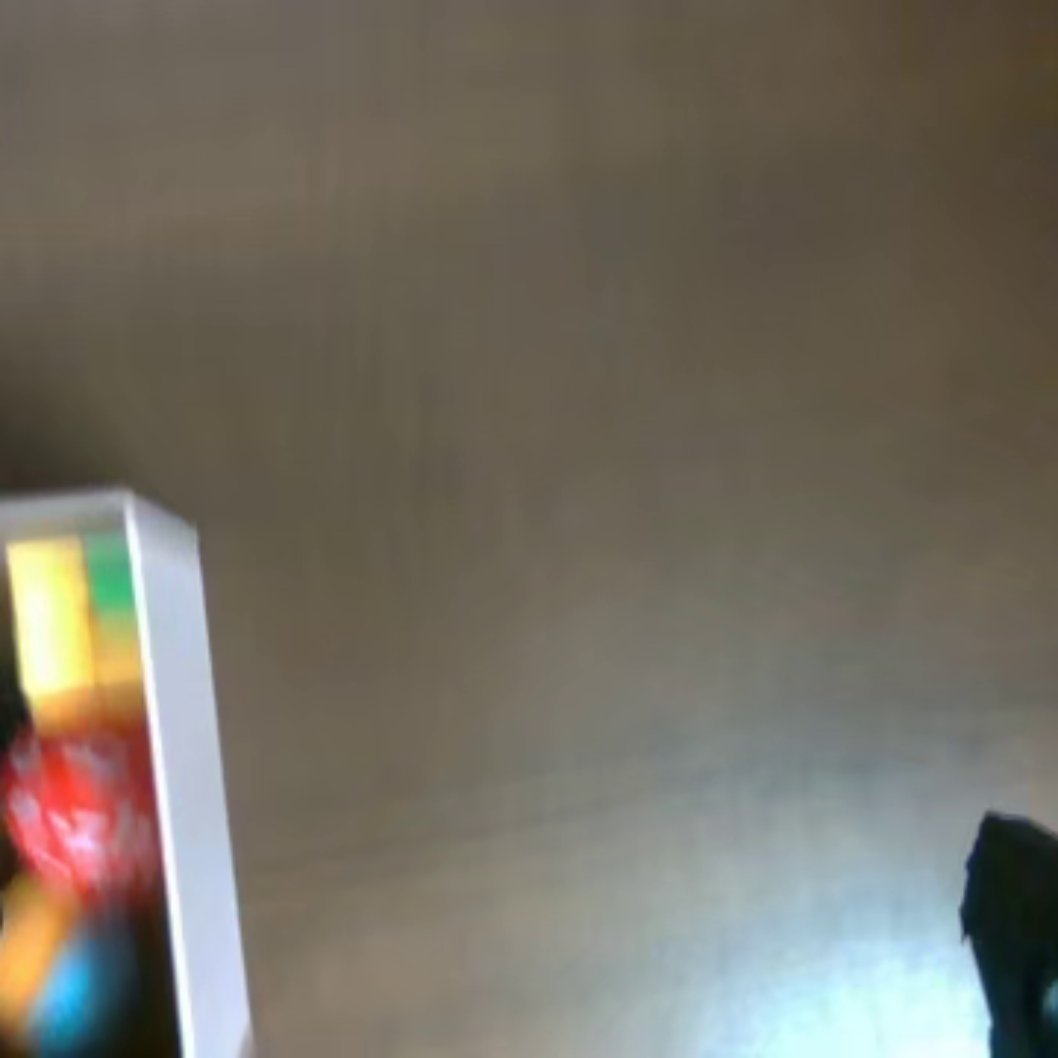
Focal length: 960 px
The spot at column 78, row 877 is 5.3 cm above the table.
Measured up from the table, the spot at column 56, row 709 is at 5.3 cm.
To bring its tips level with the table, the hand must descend 28.3 cm.
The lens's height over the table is 38.1 cm.
